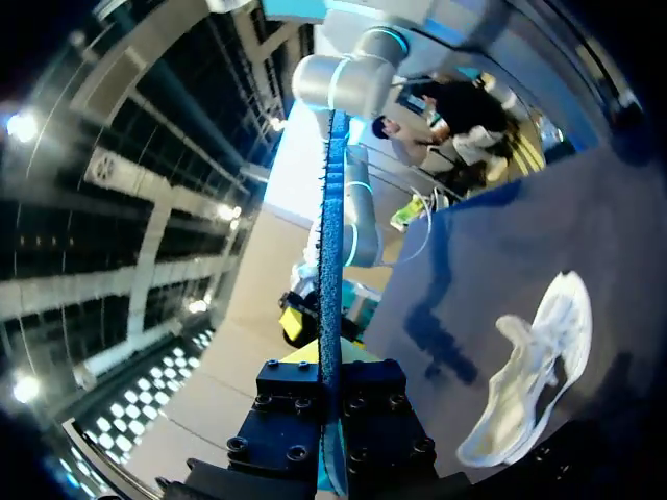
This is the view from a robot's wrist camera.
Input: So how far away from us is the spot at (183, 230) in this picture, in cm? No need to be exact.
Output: Looks like 443 cm.
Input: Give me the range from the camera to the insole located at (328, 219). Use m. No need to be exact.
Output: Close to 0.08 m.
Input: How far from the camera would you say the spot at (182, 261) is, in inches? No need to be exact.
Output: Roughly 186 in.
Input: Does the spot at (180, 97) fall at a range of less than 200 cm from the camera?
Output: nope
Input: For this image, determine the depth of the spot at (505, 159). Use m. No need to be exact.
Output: Depth: 1.29 m.
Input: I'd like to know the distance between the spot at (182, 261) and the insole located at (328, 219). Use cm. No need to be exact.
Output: Looks like 600 cm.
